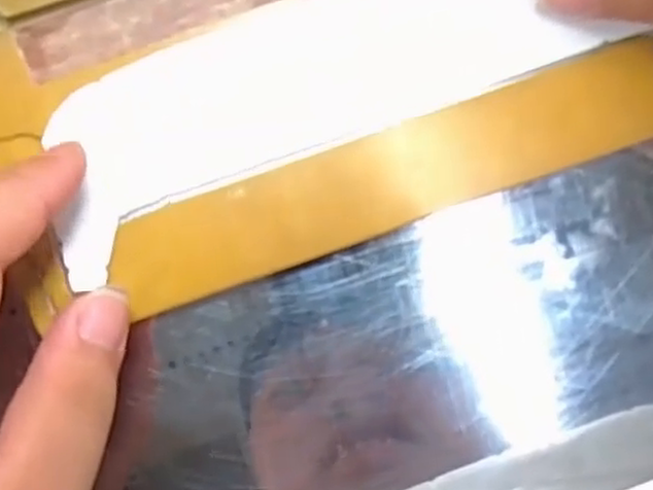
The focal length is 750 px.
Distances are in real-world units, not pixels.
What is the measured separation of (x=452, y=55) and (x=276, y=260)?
7.7 cm

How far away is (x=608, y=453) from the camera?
221mm

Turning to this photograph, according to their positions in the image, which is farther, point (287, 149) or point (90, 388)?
point (287, 149)

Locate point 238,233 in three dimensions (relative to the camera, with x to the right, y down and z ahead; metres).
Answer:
(-0.026, -0.003, 0.218)

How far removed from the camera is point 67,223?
8.40 inches

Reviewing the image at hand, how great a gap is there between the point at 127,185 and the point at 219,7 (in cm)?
5.6

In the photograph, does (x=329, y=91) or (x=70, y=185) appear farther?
(x=329, y=91)

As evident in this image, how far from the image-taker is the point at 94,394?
18.5cm

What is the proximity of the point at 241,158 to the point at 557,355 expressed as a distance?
111 mm

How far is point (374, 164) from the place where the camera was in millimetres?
222

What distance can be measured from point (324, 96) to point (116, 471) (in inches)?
5.63

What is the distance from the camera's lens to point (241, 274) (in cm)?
22.0

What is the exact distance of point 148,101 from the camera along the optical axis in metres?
0.22

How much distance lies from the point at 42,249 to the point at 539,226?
0.14 metres

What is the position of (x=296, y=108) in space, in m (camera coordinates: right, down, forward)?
(-0.009, -0.038, 0.221)

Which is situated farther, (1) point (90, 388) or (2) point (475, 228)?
(2) point (475, 228)

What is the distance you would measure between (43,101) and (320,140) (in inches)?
3.12

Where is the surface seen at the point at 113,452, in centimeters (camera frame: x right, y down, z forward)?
(-7.3, 7.1, 24.9)

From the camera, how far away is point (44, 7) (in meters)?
0.21

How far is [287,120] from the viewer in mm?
222

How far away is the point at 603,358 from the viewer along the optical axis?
22.6cm
